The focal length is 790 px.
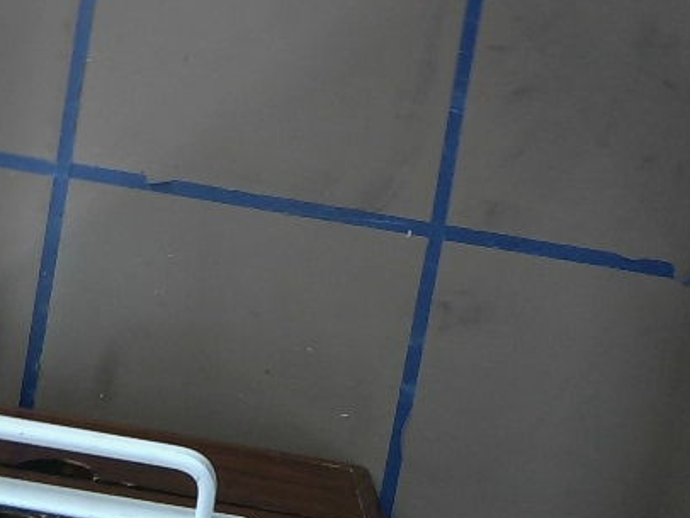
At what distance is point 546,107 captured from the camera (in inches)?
20.16

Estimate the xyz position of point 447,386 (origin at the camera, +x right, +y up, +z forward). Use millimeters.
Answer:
(66, -82, 514)

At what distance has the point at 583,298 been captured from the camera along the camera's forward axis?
0.517 m

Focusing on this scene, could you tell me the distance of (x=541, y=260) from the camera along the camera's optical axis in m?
0.515

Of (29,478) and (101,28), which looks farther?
(101,28)

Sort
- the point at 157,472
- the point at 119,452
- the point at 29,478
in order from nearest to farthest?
the point at 119,452 → the point at 29,478 → the point at 157,472

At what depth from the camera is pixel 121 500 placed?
357mm

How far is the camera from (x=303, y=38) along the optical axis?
1.648ft

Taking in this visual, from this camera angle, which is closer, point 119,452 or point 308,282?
point 119,452

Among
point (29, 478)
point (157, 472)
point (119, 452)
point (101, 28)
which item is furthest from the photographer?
point (101, 28)

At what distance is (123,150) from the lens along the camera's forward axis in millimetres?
498

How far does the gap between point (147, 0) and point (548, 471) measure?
1.300 ft

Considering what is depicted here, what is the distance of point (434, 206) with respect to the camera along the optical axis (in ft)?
1.673

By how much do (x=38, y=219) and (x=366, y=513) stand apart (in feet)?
0.903

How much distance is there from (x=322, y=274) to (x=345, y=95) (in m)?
0.114

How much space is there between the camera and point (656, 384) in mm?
521

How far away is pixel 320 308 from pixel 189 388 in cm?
10.0

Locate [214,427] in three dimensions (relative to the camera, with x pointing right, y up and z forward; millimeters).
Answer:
(-85, -110, 506)

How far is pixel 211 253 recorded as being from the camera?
50.3 centimetres

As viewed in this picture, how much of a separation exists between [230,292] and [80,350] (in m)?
0.105

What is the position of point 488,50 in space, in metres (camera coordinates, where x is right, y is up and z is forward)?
(0.089, 0.131, 0.509)

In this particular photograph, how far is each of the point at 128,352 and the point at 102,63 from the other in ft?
0.610

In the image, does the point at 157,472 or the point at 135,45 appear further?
the point at 135,45
